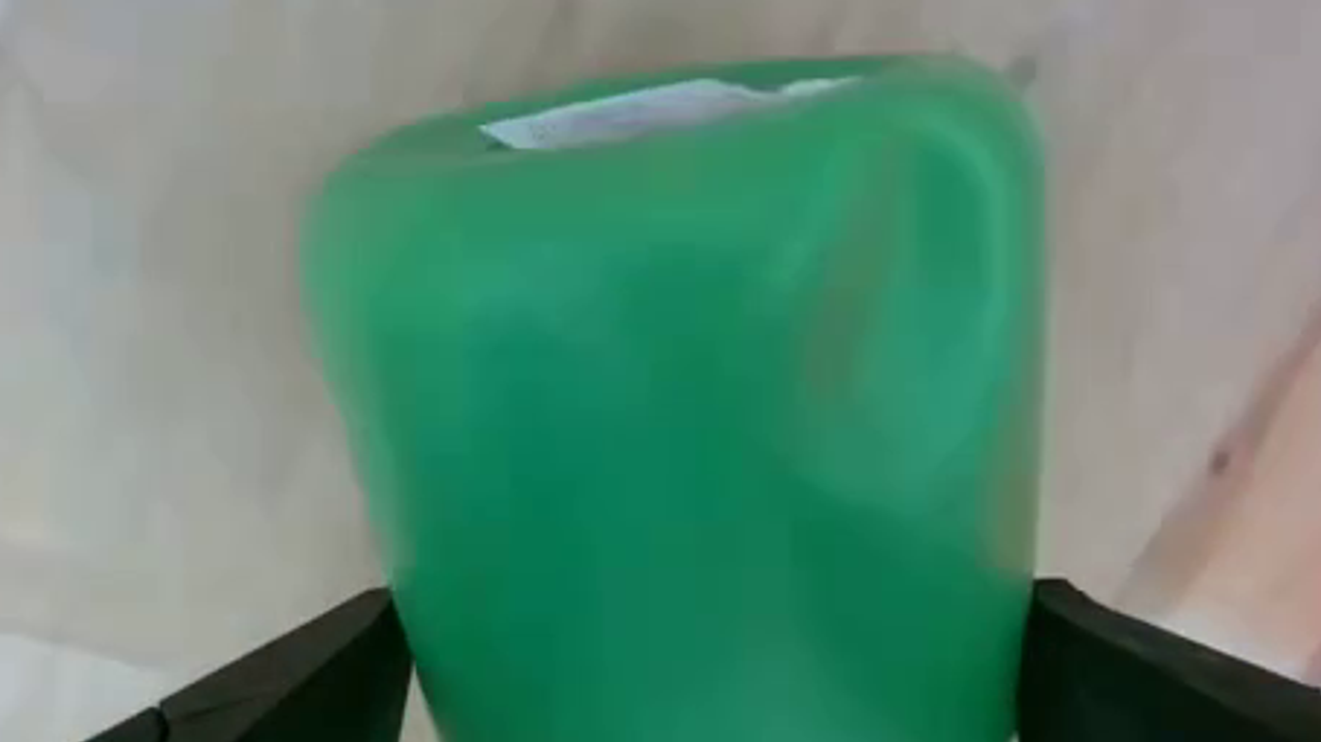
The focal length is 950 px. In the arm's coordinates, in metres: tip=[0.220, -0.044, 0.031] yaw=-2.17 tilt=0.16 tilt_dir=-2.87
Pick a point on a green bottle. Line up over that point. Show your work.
Green bottle: at (691, 469)
Spot straight below the gripper: (697, 613)
Error right in the image: about -0.003 m
Error up in the image: about 0.024 m
Image right, in the arm's axes = (cos(yaw), sin(yaw)) = (cos(-2.17), sin(-2.17)) = (-0.564, -0.826)
Image up, in the arm's axes = (-sin(yaw), cos(yaw)) = (0.826, -0.564)
Move = error right * image right + error up * image up = -0.003 * (-0.564, -0.826) + 0.024 * (0.826, -0.564) = (0.022, -0.011) m
New position = tip + move = (0.220, -0.044) + (0.022, -0.011) = (0.242, -0.055) m
Distance to move = sqrt(0.022^2 + (-0.011)^2) = 0.025 m
Already lined up (within 0.02 m)? 0.025 >= 0.02, so no
